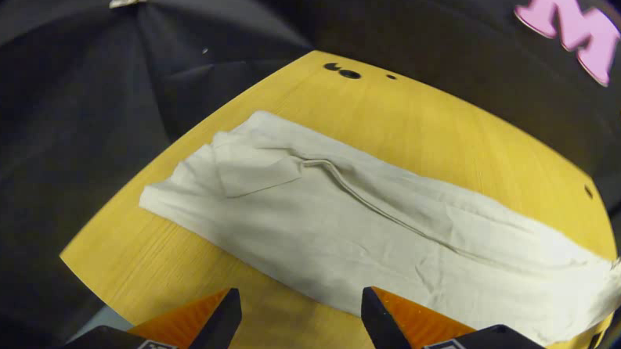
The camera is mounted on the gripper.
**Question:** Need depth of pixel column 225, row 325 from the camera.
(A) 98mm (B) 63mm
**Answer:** (A) 98mm

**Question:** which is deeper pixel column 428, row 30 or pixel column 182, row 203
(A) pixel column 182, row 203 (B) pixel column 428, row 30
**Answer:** (B) pixel column 428, row 30

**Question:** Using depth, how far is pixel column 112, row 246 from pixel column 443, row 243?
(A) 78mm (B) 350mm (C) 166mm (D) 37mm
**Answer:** (B) 350mm

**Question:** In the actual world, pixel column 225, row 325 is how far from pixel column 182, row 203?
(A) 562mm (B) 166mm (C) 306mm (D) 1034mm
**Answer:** (B) 166mm

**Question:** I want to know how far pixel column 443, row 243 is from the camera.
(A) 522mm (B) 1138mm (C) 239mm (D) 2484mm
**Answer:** (C) 239mm

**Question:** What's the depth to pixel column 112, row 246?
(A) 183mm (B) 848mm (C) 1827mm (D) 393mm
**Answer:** (A) 183mm

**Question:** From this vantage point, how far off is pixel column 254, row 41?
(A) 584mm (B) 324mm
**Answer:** (A) 584mm

